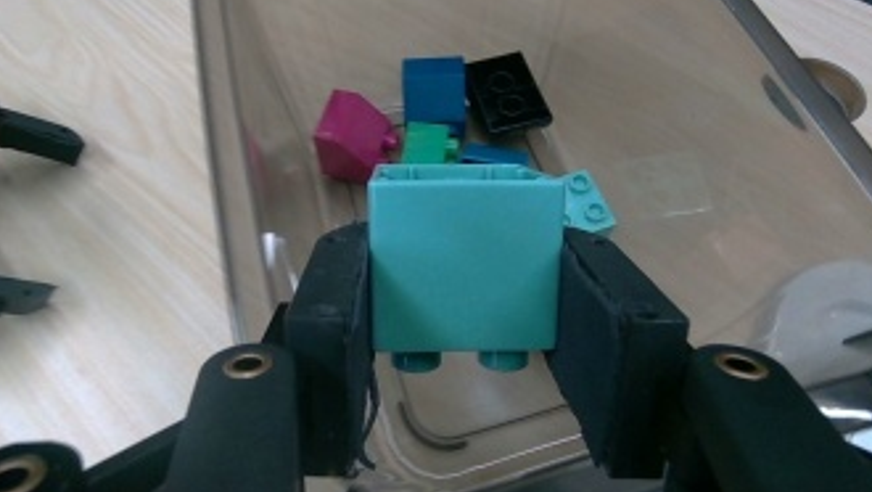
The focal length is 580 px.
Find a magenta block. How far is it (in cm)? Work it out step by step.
Pixel: (355, 133)
Edge pixels: (334, 178), (371, 105)
Span in the image = √((371 − 334)² + (178 − 105)²) = 82 px
Actual span ≈ 4.2 cm
Depth = focal length × actual span ÷ span in the image = 580 × 4.2 ÷ 82 = 29.7 cm
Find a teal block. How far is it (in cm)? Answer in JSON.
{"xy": [463, 220], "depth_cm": 9.2}
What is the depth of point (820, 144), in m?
0.154
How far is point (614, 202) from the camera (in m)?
0.290
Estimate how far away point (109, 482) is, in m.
0.061
